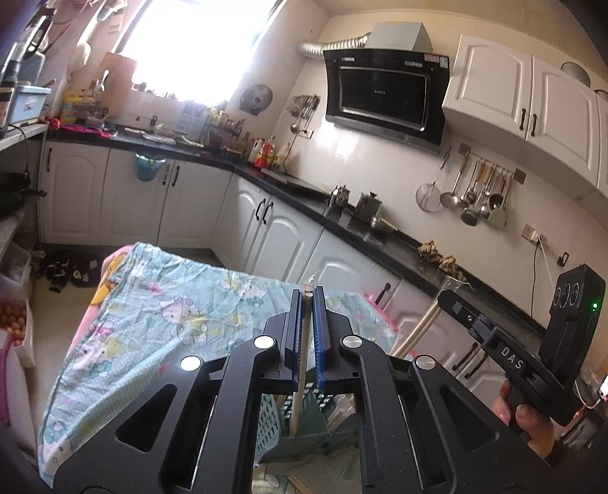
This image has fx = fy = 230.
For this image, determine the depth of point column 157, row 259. 48.4cm
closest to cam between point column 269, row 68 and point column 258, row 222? point column 258, row 222
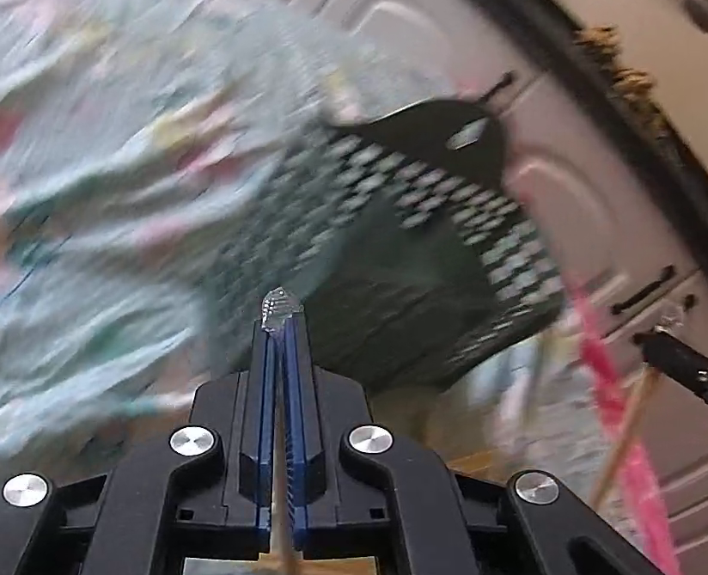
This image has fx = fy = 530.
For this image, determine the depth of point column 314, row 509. 7.4cm
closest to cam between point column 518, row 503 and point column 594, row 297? point column 518, row 503
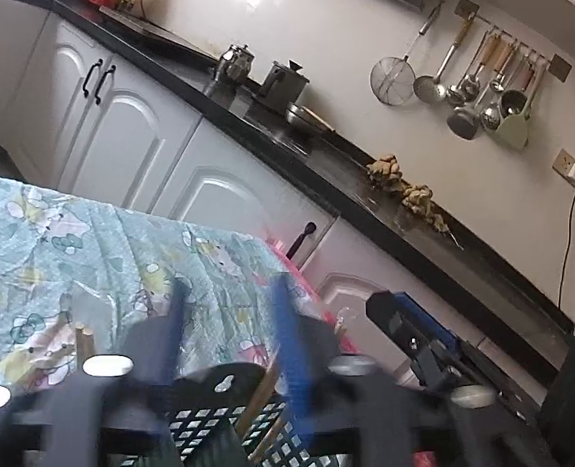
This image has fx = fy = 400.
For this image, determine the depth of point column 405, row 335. 20.4cm
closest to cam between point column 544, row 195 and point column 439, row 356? point column 439, row 356
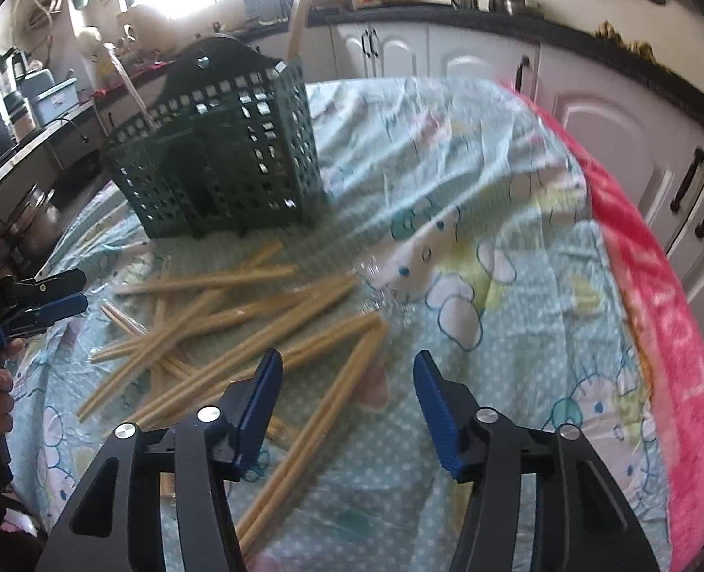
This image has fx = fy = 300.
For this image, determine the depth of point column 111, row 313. 18.4cm
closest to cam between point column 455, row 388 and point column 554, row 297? point column 455, row 388
